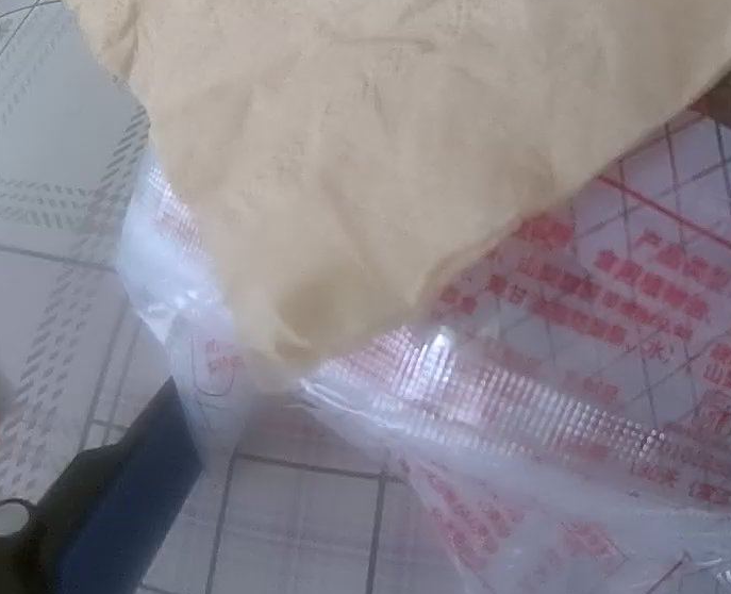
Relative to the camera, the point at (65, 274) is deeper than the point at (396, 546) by 3.6 cm.
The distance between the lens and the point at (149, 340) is 13.5 cm.
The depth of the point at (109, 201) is 15.4 cm.
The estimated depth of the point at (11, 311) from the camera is 14.2 cm.
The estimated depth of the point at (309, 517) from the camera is 11.3 cm.
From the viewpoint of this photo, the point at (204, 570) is 11.1 cm away.
